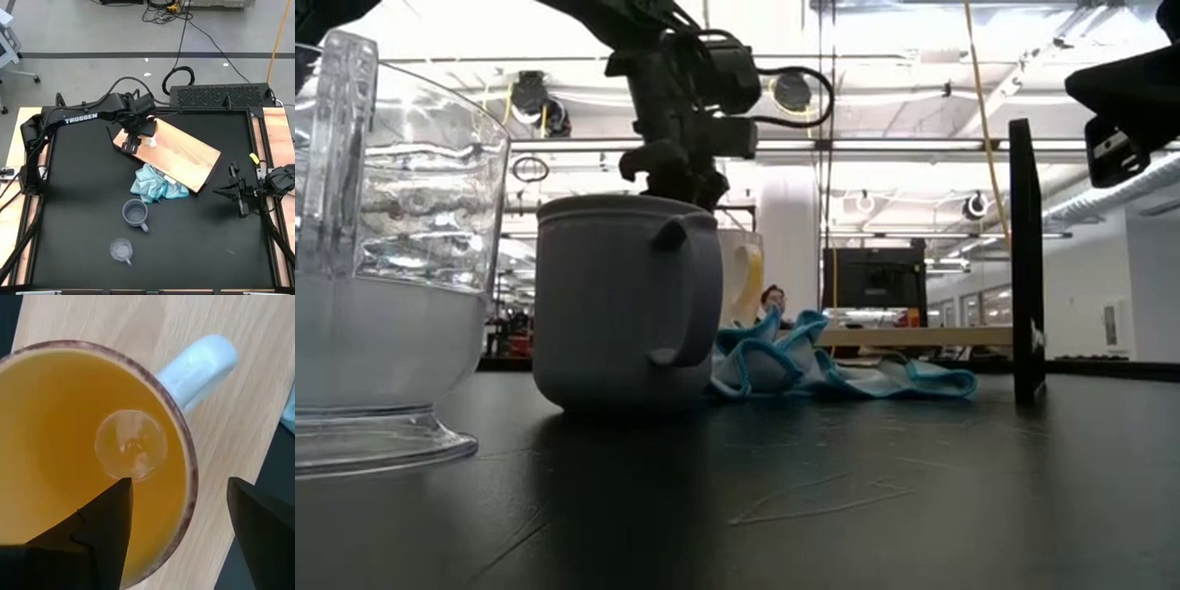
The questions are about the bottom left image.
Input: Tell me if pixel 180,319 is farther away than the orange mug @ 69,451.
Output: Yes.
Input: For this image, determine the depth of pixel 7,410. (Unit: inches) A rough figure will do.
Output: About 4 in.
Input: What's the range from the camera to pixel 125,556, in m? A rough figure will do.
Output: About 0.10 m.
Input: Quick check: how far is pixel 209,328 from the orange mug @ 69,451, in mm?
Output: About 122 mm.
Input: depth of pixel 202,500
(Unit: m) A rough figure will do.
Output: About 0.19 m.
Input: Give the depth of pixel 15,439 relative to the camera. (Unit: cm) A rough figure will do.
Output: About 12 cm.
